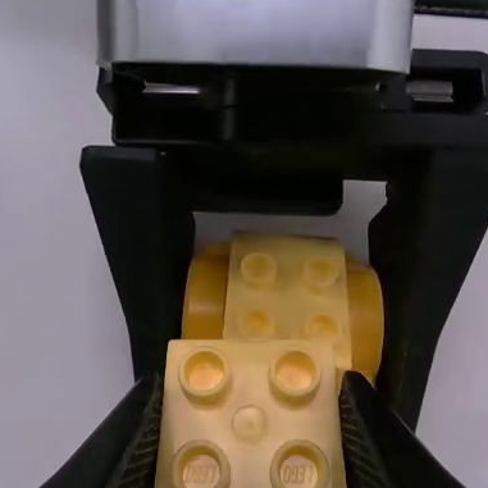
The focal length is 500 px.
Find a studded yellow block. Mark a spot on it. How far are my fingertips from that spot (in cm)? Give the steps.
Where the fingertips would meet: at (253, 404), depth: about 9.5 cm
Studded yellow block: at (250, 431), depth: about 8.8 cm
Forward = object depth - fingertip depth = 8.8 - 9.5 = -0.7 cm
Right of the fingertips: about -0.1 cm
Down from the fingertips: about 0.2 cm
Total distance = sqrt(forward^2 + right^2 + down^2) = sqrt((-0.7)^2 + (-0.1)^2 + 0.2^2) = 0.7 cm
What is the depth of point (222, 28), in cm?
6.3
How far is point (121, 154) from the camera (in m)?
0.12
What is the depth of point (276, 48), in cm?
6.4
